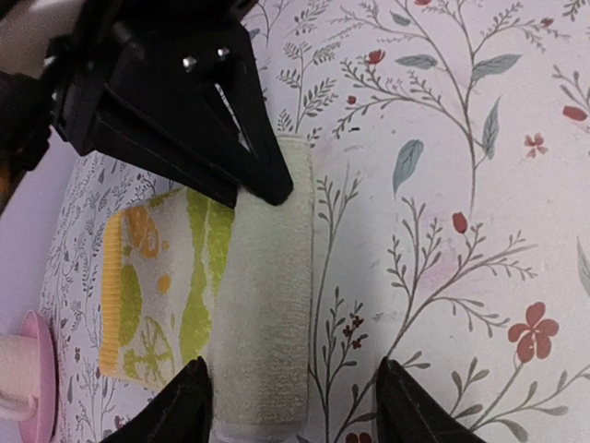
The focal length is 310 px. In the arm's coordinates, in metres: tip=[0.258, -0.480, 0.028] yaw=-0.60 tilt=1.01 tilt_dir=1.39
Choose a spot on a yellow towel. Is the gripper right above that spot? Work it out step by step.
Yellow towel: at (167, 244)
Where the gripper would land: (298, 375)
Gap right in the image: about -0.094 m
Gap up in the image: about 0.067 m
Image right, in the arm's axes = (cos(yaw), sin(yaw)) = (cos(-0.60), sin(-0.60)) = (0.825, -0.565)
Image up, in the arm's axes = (-sin(yaw), cos(yaw)) = (0.565, 0.825)
Move = gap right * image right + gap up * image up = -0.094 * (0.825, -0.565) + 0.067 * (0.565, 0.825) = (-0.040, 0.108) m
New position = tip + move = (0.258, -0.480) + (-0.040, 0.108) = (0.218, -0.372) m
Distance to move = sqrt((-0.040)^2 + 0.108^2) = 0.115 m
Lined up (within 0.02 m)? 0.115 >= 0.02, so no
